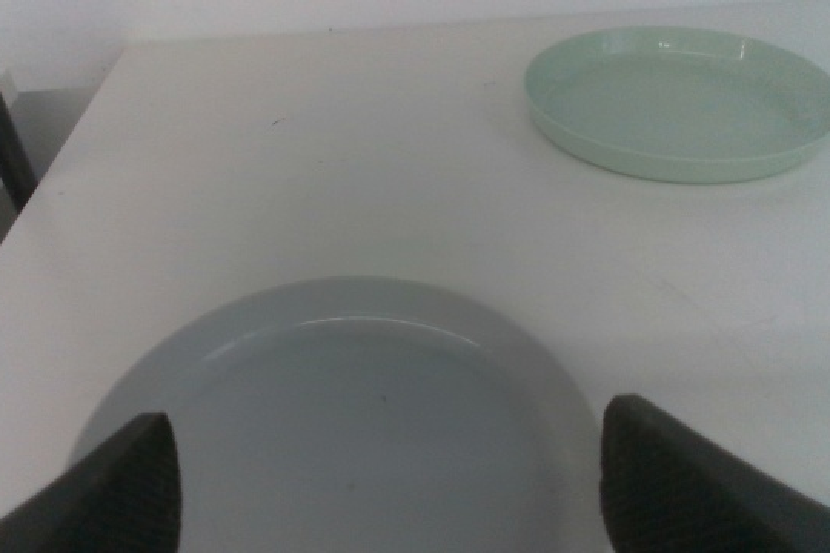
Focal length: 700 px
**Should the TCP slide left or right to align with the mint green bowl seen at x=681, y=100?**
Right.

**What distance is the mint green bowl seen at x=681, y=100 from the camera at?**
47.3 centimeters.

**Figure out whether the smooth grey bowl seen at x=341, y=407 lies left or right of the hand.**
Left.

**In the image seen by the wrist camera, must the arm shift upward or downward to aim at the mint green bowl seen at x=681, y=100?**
Up.

**How far in front of the tool tip does the smooth grey bowl seen at x=341, y=407 sit along the tool axis, ignoring sideways offset?**
13.9 centimeters.

